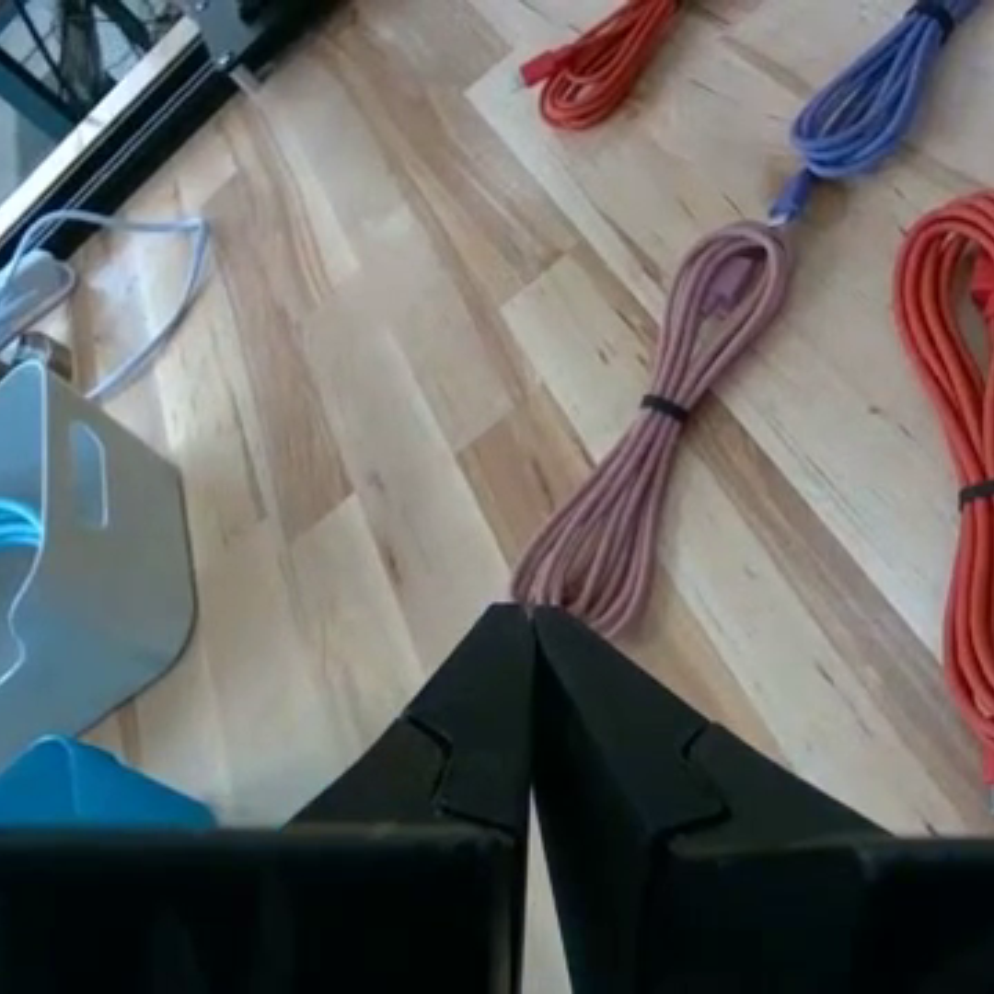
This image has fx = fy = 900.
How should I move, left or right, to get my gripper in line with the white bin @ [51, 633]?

Left.

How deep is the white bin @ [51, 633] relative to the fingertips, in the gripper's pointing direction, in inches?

Around 8.0in.

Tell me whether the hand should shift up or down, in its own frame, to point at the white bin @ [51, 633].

Down.

